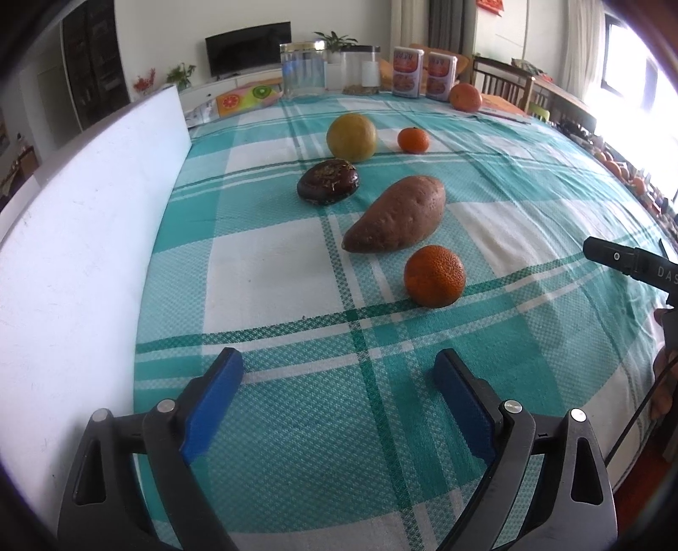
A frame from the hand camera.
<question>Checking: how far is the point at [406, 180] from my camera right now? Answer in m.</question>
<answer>The point at [406, 180] sits about 0.146 metres away.</answer>
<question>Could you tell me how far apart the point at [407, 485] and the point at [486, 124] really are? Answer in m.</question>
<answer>That's roughly 0.544 metres.</answer>
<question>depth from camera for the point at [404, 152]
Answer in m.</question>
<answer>0.251 metres from the camera.</answer>
